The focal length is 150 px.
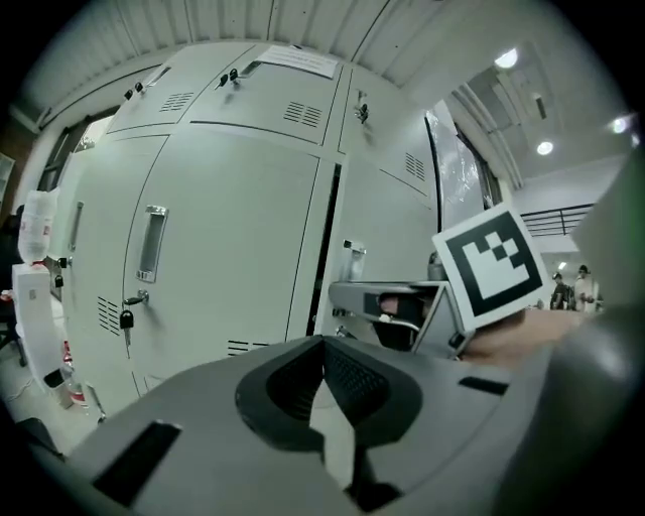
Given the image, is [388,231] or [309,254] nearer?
[309,254]

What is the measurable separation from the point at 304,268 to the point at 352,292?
10.0cm

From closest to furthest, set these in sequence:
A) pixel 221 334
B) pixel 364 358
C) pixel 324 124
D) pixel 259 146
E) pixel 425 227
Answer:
pixel 364 358 < pixel 221 334 < pixel 259 146 < pixel 324 124 < pixel 425 227

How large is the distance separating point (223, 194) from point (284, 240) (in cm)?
12.0

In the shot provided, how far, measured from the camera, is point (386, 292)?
4.88 inches

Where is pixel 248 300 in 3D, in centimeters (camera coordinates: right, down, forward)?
(-10.8, 6.1, 20.4)

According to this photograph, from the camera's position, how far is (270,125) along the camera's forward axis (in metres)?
0.219

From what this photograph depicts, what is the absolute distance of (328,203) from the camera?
24.7cm

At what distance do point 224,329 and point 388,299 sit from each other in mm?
225

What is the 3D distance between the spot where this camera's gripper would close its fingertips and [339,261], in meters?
0.148

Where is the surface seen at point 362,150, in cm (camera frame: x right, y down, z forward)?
(8.3, -22.8, 27.4)

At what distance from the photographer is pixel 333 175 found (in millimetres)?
252

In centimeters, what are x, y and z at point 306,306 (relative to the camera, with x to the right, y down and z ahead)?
(-2.5, 7.5, 23.1)

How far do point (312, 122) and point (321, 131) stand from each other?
29 millimetres

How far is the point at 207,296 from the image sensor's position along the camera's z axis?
0.185 m

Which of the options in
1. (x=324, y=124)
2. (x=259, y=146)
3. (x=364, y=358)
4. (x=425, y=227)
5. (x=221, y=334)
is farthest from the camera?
(x=425, y=227)

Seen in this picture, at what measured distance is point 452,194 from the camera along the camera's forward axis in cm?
43.2

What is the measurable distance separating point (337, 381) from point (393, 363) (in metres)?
0.042

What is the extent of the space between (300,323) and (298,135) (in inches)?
13.02

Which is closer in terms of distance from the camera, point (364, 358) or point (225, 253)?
point (364, 358)

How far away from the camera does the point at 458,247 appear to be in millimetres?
83

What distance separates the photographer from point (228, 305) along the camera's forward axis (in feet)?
0.638

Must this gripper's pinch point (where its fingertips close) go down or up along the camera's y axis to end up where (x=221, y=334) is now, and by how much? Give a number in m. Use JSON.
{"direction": "down", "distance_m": 0.059}

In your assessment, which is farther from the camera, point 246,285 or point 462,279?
point 246,285

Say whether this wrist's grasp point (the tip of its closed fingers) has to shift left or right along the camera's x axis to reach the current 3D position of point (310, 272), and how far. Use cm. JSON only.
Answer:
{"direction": "left", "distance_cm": 2.6}

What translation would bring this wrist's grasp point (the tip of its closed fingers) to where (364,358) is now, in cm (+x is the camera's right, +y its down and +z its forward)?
(1.4, -0.1, -4.0)

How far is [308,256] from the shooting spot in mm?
235
